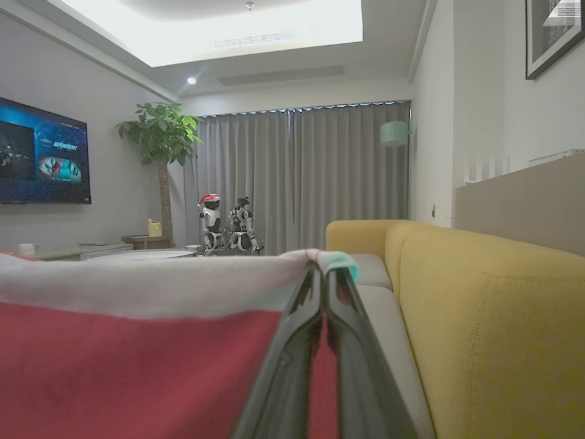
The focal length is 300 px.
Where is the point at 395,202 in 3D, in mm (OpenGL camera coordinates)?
(1287, 212, -3691)

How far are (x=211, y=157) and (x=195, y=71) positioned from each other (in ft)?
3.386

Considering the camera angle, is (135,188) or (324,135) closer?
(135,188)

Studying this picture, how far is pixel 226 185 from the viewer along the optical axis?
4218 millimetres

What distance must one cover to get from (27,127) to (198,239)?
2.112 metres

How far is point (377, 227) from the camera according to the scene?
2.839 meters

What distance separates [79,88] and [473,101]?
127.42 inches

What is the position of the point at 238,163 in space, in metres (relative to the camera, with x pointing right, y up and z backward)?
(-0.712, 0.749, -4.194)

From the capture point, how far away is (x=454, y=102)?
1704 millimetres

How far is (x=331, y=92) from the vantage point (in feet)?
12.764

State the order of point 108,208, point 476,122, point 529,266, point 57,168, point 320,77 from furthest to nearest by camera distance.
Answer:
point 320,77
point 108,208
point 57,168
point 476,122
point 529,266

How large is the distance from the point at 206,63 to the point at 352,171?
207.6 cm

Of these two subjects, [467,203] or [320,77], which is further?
[320,77]

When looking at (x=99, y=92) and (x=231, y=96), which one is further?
(x=231, y=96)

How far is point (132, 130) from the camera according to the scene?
338.8 centimetres

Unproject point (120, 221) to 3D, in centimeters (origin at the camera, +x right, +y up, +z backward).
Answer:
(-172.8, -2.9, -319.8)

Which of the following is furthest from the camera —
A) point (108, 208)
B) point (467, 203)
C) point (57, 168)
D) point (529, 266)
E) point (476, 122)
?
point (108, 208)

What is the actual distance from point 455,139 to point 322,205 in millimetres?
2312

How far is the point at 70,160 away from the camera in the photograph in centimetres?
271.2

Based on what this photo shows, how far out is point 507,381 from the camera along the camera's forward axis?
17.21 inches

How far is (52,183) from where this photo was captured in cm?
253.6

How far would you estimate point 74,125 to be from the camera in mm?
2771

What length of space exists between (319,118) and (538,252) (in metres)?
3.706
